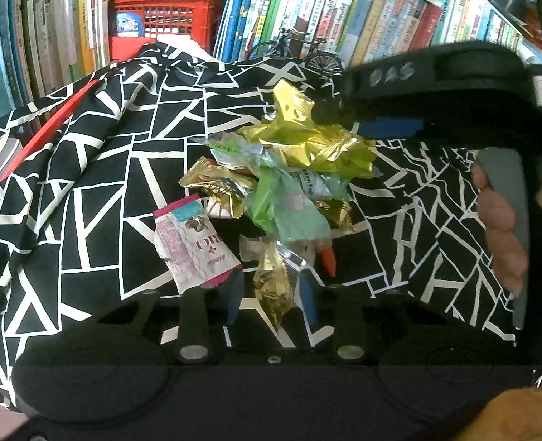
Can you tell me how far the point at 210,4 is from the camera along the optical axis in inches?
12.65

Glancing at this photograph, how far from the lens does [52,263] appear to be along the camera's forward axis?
0.636ft

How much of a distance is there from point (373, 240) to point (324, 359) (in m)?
0.23

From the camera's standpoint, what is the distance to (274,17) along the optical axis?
36.2 centimetres

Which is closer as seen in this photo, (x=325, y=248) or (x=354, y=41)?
(x=325, y=248)

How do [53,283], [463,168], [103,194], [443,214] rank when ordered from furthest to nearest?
[463,168] > [443,214] > [103,194] > [53,283]

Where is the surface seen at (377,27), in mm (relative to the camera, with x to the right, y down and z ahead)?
(189, -341, 358)

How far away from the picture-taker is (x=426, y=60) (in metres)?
0.07

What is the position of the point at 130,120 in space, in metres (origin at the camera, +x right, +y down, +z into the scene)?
(-0.188, -0.131, 0.303)

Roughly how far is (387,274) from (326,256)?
7.1 cm

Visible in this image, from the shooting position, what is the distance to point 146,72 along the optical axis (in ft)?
1.01

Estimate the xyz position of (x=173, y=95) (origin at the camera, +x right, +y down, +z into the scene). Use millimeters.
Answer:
(-145, -183, 347)

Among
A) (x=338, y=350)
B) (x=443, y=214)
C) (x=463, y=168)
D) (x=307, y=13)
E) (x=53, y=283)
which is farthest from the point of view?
(x=463, y=168)

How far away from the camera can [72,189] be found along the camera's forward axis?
237 millimetres

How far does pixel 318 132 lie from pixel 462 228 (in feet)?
0.91

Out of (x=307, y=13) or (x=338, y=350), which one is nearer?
(x=338, y=350)

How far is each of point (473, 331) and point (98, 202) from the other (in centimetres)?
30.3

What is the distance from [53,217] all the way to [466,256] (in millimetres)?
501

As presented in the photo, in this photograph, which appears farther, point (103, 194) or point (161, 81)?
point (161, 81)

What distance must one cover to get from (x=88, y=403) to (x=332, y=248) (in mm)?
244

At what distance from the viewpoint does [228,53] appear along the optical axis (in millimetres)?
420

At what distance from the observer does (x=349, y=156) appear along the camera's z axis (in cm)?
20.0

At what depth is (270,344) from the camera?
20.4 cm
